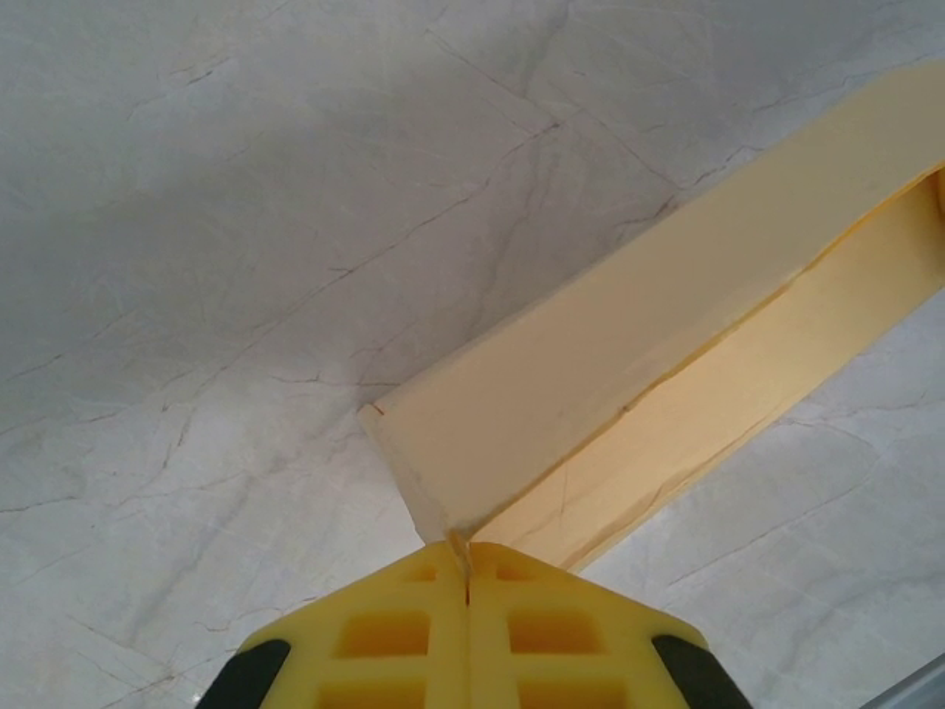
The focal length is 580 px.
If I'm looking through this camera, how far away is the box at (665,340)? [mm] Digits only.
102
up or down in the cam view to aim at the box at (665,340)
up
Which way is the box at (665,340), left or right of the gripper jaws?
right
